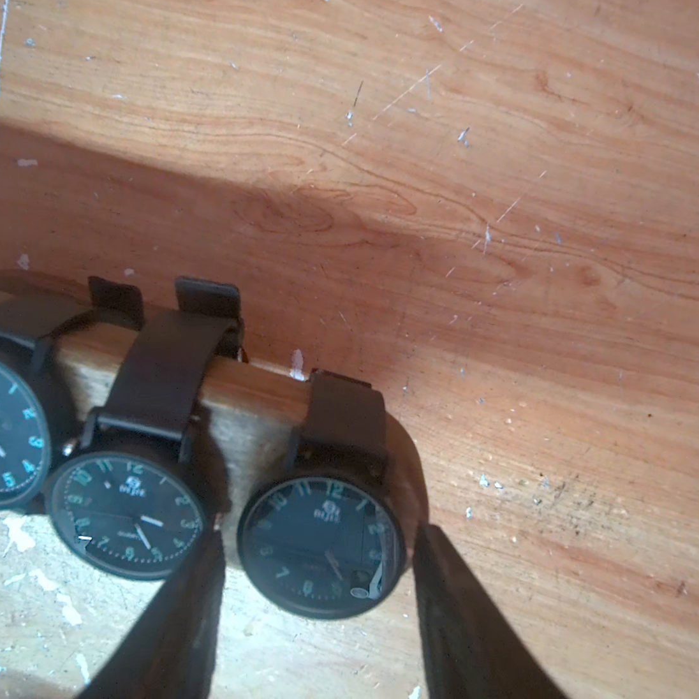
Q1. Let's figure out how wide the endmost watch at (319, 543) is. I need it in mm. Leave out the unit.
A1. 30

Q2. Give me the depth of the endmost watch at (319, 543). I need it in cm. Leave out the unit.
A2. 10.0

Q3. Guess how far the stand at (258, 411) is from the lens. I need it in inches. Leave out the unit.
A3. 4.2

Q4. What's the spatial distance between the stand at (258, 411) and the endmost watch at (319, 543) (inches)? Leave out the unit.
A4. 1.3

